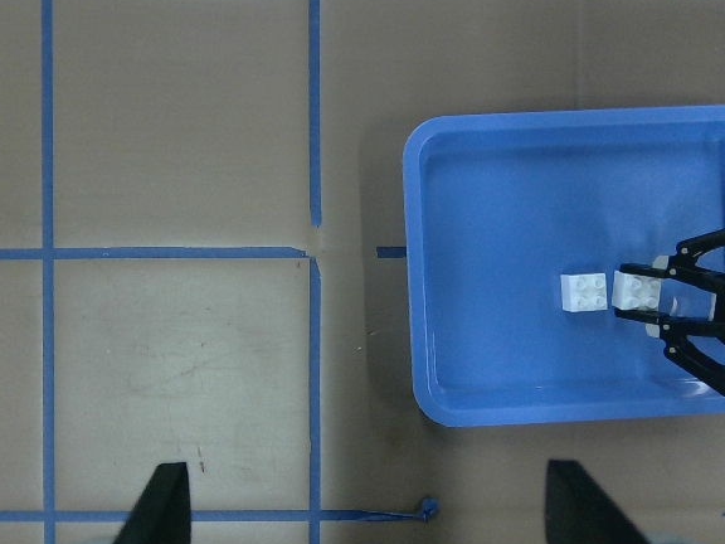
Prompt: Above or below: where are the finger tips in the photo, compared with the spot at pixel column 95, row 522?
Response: Above

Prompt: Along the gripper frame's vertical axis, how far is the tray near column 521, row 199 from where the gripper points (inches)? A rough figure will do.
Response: Up: 3 in

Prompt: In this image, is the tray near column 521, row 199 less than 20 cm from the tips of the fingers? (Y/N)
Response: N

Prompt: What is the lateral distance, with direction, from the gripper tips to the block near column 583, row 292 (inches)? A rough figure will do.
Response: Right: 8 in

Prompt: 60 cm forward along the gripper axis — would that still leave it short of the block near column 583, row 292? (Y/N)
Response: N

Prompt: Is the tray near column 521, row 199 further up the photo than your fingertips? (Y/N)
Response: Y

